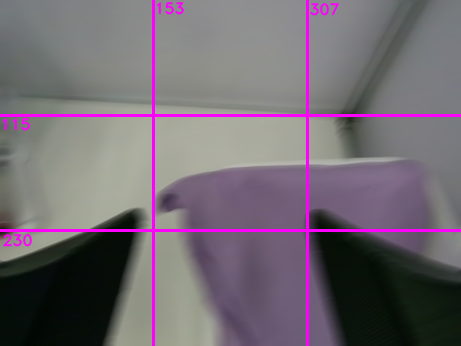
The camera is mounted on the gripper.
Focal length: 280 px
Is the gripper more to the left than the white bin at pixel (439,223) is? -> Yes.
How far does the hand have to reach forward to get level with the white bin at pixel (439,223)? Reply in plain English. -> Estimated 0.080 m.
